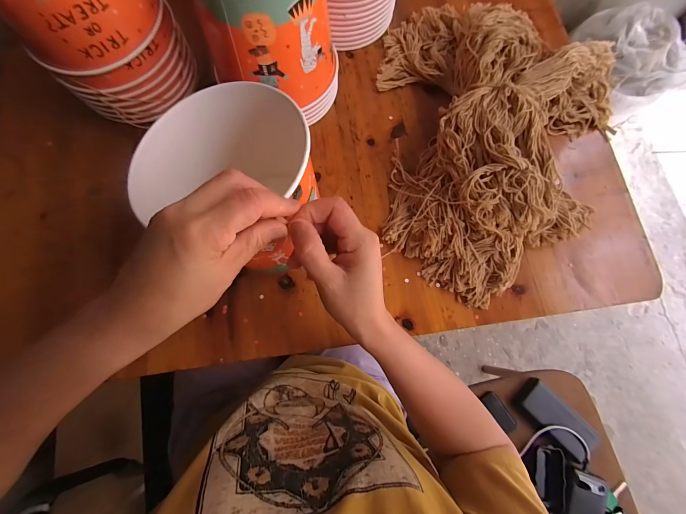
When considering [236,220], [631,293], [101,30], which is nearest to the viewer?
[236,220]

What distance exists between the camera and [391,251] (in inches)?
15.50

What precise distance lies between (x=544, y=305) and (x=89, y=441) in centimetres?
81.1

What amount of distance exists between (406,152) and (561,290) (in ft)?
0.885

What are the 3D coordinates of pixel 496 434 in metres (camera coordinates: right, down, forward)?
(0.160, 0.185, 0.323)

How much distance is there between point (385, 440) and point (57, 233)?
1.542ft

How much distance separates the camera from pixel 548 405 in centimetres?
61.9

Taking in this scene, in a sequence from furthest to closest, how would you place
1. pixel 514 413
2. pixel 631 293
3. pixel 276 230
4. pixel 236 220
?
pixel 514 413 > pixel 631 293 > pixel 276 230 > pixel 236 220

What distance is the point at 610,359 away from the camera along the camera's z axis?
104.8cm

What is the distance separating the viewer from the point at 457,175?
1.206 ft

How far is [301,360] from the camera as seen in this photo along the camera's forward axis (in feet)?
1.674

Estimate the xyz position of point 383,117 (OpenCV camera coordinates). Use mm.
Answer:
(58, -199, 443)

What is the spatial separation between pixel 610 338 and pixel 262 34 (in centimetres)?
135.0

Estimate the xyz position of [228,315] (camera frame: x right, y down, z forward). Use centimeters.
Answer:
(-13.9, 7.1, 37.7)

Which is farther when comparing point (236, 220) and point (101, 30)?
point (101, 30)

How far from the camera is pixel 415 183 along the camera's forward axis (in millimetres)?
404

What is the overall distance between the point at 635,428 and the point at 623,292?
992 millimetres

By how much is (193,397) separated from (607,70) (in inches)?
30.61

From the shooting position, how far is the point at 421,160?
0.427 metres

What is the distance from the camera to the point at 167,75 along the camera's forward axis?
403 mm

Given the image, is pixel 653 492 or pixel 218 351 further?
pixel 653 492

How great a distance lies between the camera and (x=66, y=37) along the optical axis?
0.312 metres

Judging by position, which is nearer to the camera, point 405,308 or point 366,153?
point 405,308
